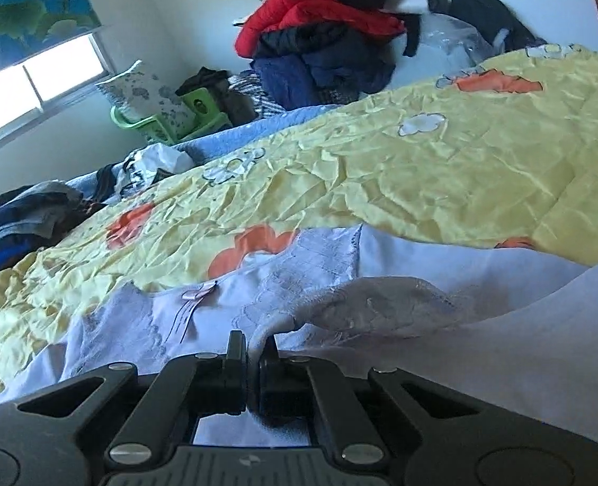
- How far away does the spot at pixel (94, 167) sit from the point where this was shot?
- It's roughly 82.4 inches from the lens.
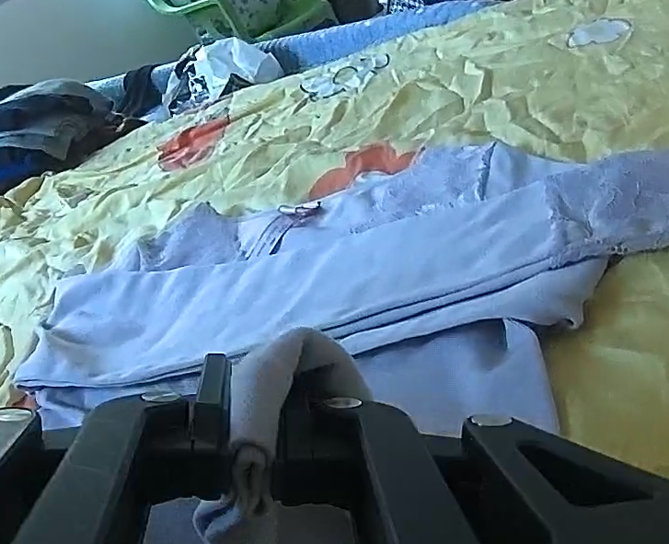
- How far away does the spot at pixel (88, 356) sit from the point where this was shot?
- It's roughly 15.4 inches from the lens.
